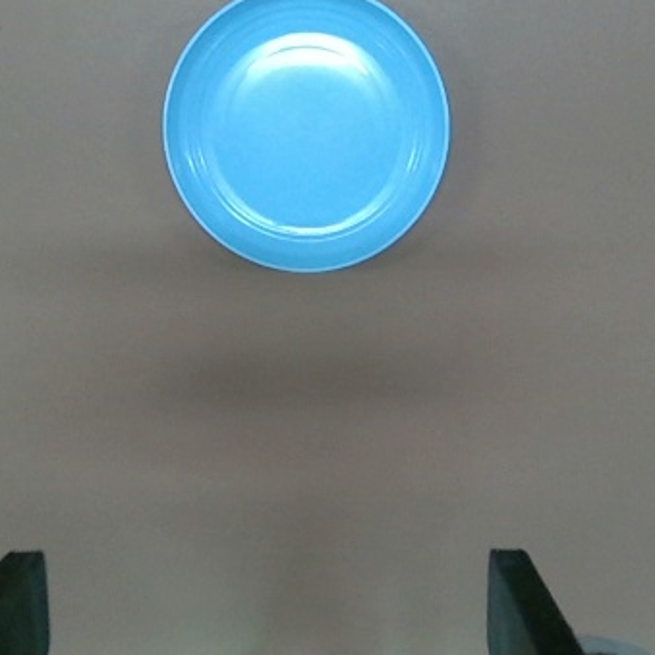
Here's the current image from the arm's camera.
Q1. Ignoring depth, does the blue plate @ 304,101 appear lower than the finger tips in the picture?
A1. No.

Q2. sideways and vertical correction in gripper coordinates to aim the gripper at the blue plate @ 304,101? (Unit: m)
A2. Move 0.001m right and 0.158m up.

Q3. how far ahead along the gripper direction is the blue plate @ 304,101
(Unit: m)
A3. Still 0.382m.

